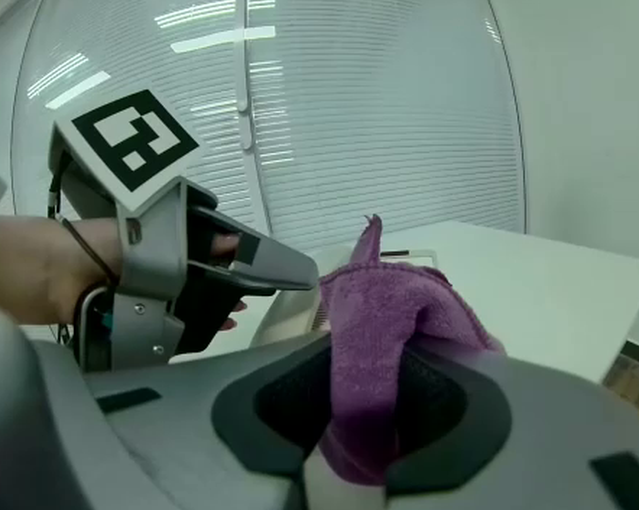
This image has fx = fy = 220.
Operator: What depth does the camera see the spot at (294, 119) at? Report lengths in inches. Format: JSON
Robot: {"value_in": 22.2}
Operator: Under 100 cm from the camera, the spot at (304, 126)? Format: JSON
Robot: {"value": true}
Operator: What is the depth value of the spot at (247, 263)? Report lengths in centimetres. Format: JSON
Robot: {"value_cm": 13.6}
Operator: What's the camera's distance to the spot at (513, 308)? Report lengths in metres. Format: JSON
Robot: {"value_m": 0.225}
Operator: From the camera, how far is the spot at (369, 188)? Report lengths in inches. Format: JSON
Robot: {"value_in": 25.5}
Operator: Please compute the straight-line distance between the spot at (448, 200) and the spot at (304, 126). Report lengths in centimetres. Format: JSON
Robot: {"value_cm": 56.4}
